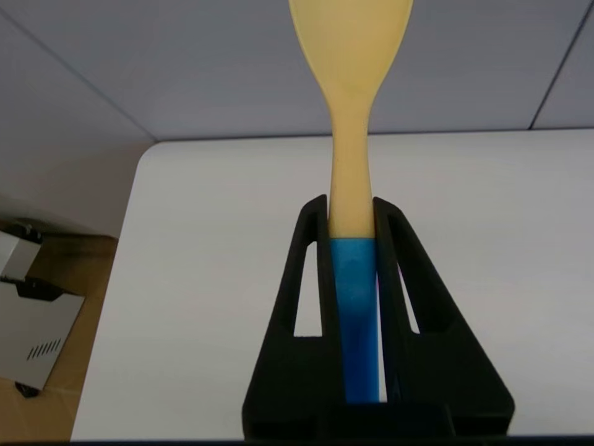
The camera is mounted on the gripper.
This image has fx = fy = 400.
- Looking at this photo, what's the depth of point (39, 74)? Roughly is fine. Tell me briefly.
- The distance between the lens and point (39, 74) is 39 cm.
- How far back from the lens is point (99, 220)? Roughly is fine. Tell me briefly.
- From where the picture was taken, point (99, 220) is about 94 cm away.
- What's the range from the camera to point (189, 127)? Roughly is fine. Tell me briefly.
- Point (189, 127) appears at a camera distance of 44 cm.
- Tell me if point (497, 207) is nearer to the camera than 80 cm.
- yes
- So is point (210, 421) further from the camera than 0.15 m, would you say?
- yes
